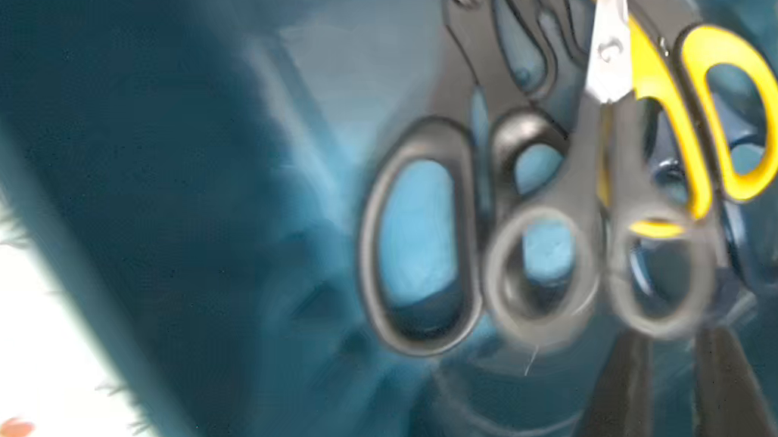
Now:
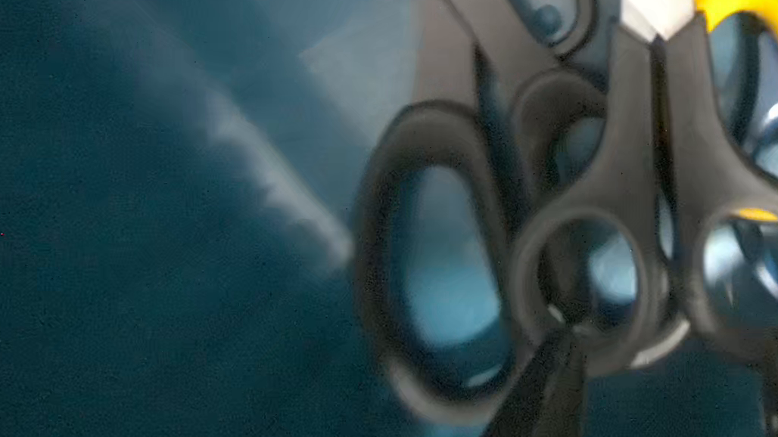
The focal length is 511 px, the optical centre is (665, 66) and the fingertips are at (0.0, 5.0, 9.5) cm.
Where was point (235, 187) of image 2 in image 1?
[270, 151]
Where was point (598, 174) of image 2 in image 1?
[562, 188]
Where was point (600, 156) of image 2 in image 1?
[562, 175]
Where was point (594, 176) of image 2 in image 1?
[559, 189]
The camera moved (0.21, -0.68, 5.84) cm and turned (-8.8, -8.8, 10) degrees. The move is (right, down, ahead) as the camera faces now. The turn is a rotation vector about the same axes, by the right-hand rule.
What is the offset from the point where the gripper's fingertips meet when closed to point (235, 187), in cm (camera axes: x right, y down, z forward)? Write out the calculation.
In image 1: (270, 151)
Lens distortion: small
Without the rotation = (270, 151) rotated by (8.8, 8.8, -10) degrees = (401, 121)
Parallax in x = 401 − 235 = 166 px
Pixels from centre = 401 − 665 = -264 px
Depth = (focal length × move right − pixels from centre × move ahead) ÷ parallax = (511 × 0.21 − (-264) × 5.84) ÷ 166 = (107.31 − (-1541.76)) ÷ 166 = 1649.07 ÷ 166 = 9.9 cm
Right of the camera ≈ -8.4 cm
Down from the camera ≈ 2.2 cm
From the fingertips = (right, down, depth) − fingertips = (-8.4, 2.2, 9.9) − (0.0, 5.0, 9.5) = (-8.4, -2.8, 0.4) cm
Between the fingers? no
